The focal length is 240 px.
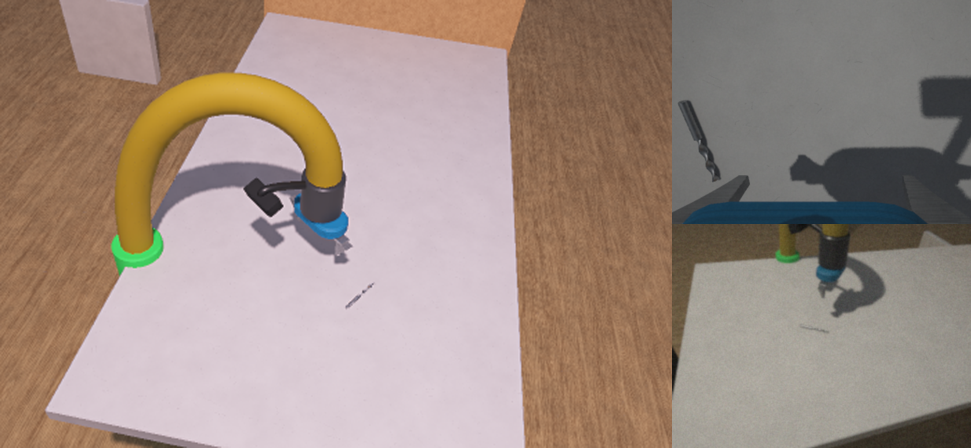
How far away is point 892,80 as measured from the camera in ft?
0.604

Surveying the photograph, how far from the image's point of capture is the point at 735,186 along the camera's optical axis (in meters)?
0.154

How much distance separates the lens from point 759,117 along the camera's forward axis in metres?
0.214

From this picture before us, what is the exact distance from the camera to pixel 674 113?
0.733 ft

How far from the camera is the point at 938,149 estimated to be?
201mm

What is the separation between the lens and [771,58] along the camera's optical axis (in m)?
0.193

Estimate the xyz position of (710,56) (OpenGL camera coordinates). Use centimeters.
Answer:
(-8.2, 4.2, -19.9)

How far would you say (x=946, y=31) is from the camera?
165mm

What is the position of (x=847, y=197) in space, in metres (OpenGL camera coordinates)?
(0.026, -0.082, -0.233)

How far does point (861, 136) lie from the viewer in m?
0.207

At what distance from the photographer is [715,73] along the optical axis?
8.04 inches
